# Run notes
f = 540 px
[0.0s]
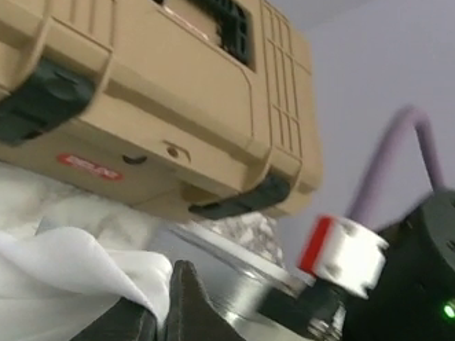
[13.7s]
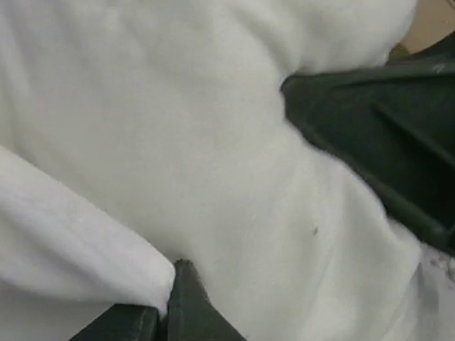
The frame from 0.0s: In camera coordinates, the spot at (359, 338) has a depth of nine inches.
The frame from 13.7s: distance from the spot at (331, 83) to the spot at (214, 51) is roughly two inches
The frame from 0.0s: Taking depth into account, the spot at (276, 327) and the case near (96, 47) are eleven inches apart.
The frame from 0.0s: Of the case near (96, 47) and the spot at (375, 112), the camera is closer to the case near (96, 47).
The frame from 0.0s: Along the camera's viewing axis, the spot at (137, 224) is twenty-six inches out.
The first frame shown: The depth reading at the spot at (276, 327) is six inches.
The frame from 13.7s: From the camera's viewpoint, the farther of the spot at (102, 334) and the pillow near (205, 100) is the pillow near (205, 100).
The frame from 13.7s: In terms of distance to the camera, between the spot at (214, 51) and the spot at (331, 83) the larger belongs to the spot at (331, 83).
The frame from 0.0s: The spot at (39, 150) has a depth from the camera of twenty inches.
